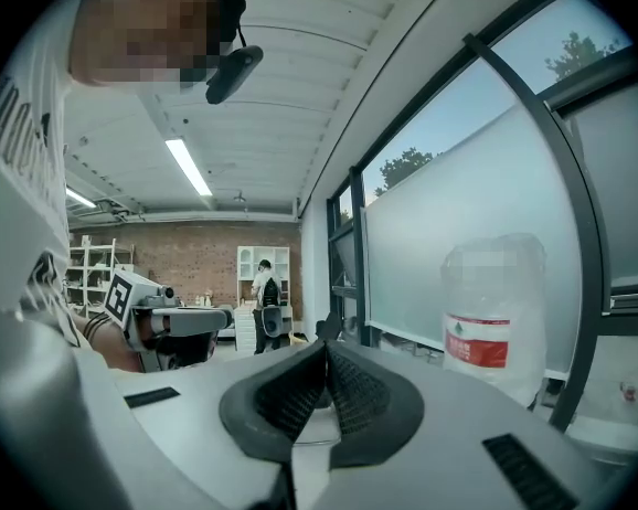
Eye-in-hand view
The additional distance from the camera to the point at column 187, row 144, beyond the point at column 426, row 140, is 0.3 m.
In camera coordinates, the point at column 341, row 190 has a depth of 2.4 m.
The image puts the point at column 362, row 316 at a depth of 1.7 m.
